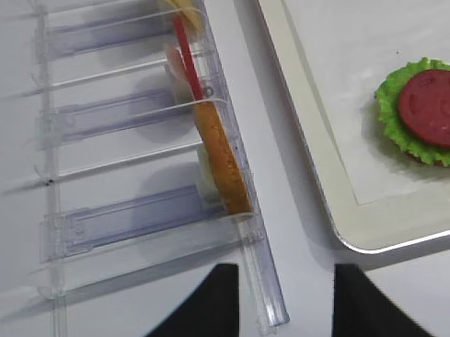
In the eye-in-hand camera, how far vertically is the red strip from the gripper's approach line? Use cm. Answer: up 6.0
Sideways distance, fingertips to the red strip? Use cm. Answer: left 9.0
fingertips to the red strip, forward component along the gripper's pointing direction only? Use cm. Leave out the unit. Answer: 31.4
